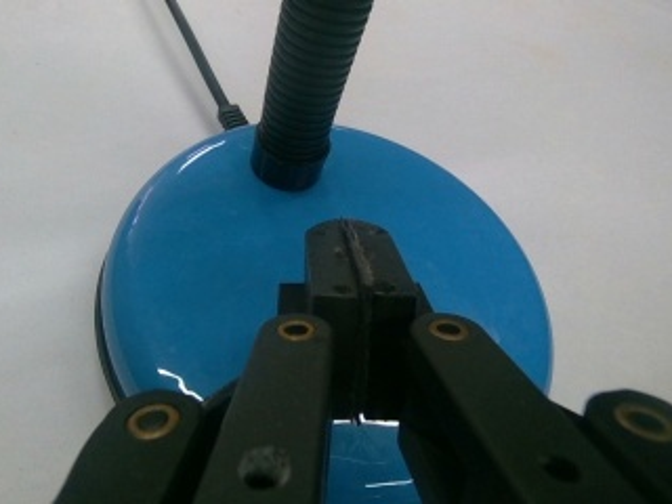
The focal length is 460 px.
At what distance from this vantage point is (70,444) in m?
0.109

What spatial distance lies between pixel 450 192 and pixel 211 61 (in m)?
0.141

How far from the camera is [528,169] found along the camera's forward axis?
23.6 cm

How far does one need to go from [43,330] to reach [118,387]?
32 mm

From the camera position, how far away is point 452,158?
0.738 feet

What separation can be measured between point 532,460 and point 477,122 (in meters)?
0.228

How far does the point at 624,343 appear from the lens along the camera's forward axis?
0.589ft

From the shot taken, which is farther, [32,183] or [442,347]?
[32,183]

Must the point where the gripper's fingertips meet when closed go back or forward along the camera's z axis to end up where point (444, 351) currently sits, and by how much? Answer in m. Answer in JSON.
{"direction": "back", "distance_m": 0.043}

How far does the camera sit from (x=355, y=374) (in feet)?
0.266

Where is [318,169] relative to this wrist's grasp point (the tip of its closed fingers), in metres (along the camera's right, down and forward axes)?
(-0.006, -0.029, 0.035)

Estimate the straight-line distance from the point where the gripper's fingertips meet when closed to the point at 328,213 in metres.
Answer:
0.037

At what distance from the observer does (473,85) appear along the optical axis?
0.278m

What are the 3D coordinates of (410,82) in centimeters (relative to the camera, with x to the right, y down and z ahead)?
(4.1, -9.5, 26.1)

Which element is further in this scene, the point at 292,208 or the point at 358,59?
the point at 358,59

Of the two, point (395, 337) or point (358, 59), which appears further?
point (358, 59)

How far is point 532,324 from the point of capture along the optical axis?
142 mm

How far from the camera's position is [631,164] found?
0.266m

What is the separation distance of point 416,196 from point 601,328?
0.089m

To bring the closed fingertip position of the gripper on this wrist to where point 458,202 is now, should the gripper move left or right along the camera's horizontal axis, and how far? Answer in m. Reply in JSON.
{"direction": "right", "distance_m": 0.043}

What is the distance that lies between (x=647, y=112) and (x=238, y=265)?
0.311 meters

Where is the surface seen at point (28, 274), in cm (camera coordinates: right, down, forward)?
(-9.5, 0.7, 13.2)

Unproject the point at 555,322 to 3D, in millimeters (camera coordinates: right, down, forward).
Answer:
(81, 26, 177)

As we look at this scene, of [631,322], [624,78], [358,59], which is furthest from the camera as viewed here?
[624,78]

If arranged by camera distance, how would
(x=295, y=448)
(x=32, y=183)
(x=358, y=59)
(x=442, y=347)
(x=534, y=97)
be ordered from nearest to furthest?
(x=295, y=448), (x=442, y=347), (x=32, y=183), (x=358, y=59), (x=534, y=97)

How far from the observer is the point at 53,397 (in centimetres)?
11.4

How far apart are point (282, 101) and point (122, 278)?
65 mm
